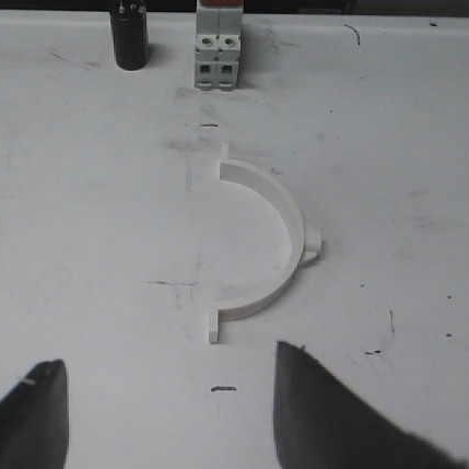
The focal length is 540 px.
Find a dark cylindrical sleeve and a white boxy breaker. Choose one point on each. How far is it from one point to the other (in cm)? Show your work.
Dark cylindrical sleeve: pixel (130, 35), depth ≈ 44.3 cm
White boxy breaker: pixel (217, 48), depth ≈ 42.1 cm
Gap across the image ≈ 7.1 cm
Depth gap = 44.3 − 42.1 = 2.2 cm
Distance = √(gap across the image² + depth gap²) = √(7.1² + 2.2²) = 7.4 cm
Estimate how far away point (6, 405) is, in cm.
9.3
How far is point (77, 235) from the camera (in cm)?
39.3
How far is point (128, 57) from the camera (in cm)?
46.0
